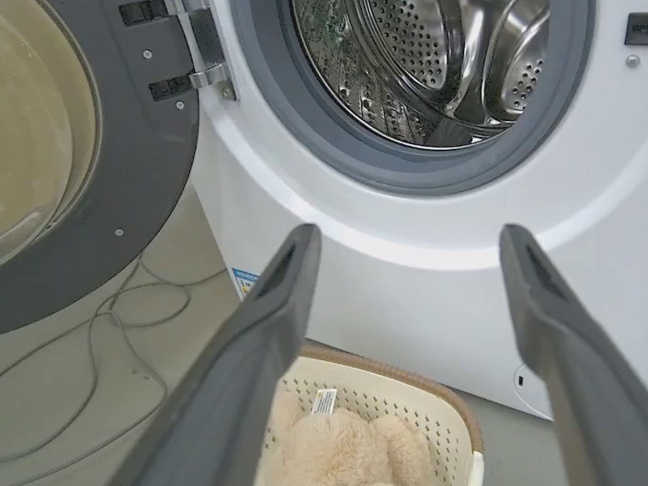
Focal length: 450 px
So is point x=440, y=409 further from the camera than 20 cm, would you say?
yes

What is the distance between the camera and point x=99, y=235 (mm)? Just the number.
518

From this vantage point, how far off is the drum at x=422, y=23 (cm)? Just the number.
71.3

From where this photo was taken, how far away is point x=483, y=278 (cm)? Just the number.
44.9

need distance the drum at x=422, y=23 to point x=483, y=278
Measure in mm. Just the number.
482

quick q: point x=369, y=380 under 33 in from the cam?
yes

